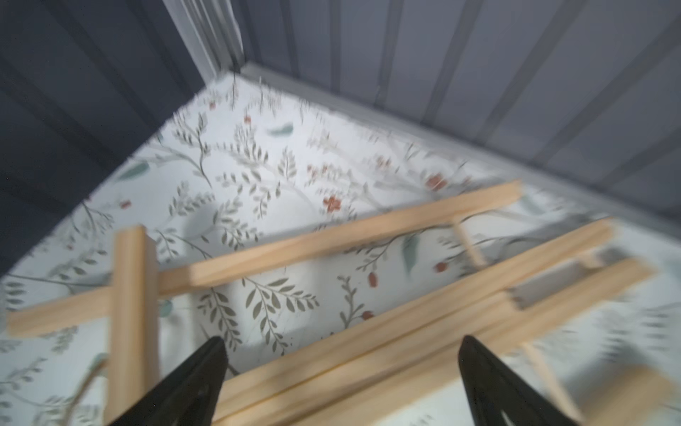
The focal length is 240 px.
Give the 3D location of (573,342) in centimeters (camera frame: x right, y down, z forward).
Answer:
(15.2, 7.9, 15.6)

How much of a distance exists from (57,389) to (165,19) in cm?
31.1

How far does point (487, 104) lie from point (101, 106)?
36.4 cm

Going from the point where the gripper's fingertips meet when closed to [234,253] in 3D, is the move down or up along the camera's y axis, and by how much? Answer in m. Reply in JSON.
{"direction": "up", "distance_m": 0.025}

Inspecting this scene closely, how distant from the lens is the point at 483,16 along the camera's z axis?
0.169m

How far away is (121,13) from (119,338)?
0.880 ft

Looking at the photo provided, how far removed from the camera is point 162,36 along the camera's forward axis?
255mm

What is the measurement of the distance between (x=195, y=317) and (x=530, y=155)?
314 millimetres

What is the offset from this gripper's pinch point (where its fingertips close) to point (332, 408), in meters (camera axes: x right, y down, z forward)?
(-0.004, 0.046, 0.030)

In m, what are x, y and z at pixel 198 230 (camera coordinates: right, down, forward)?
(-0.112, 0.013, 0.189)

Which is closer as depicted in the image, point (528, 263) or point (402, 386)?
point (402, 386)

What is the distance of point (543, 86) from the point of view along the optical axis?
184 millimetres

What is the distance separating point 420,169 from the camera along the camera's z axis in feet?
0.704

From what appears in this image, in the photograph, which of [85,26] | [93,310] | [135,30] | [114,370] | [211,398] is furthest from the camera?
[135,30]

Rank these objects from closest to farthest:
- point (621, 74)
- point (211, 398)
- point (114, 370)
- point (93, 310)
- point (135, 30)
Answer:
point (211, 398) → point (114, 370) → point (93, 310) → point (621, 74) → point (135, 30)

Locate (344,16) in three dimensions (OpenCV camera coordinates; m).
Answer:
(0.004, -0.165, 0.213)

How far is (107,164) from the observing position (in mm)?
254

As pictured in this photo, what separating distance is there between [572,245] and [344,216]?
16.9 cm

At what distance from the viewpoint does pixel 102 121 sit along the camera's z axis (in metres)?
0.237

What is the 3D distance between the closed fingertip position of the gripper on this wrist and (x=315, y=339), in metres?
0.067

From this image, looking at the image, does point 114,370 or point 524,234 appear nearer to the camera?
point 114,370

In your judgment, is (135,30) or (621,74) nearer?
(621,74)

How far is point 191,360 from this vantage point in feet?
0.259

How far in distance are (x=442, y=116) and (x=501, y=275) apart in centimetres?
15.5

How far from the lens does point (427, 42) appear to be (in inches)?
7.79

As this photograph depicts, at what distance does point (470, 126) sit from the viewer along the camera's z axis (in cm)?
23.6

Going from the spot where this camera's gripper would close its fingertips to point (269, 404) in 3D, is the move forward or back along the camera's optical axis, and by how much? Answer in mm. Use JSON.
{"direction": "forward", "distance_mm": 33}
